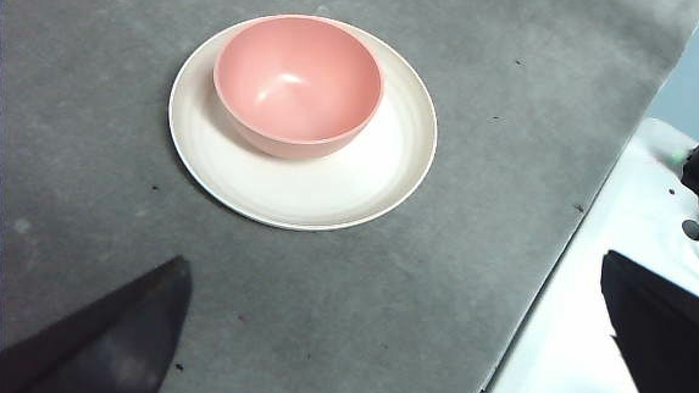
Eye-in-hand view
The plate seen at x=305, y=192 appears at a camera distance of 0.405 metres.
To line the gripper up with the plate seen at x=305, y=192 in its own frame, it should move 0.069 metres left and 0.109 metres down.
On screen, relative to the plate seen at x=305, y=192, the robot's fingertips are lower.
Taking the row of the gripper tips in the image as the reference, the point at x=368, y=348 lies below it.
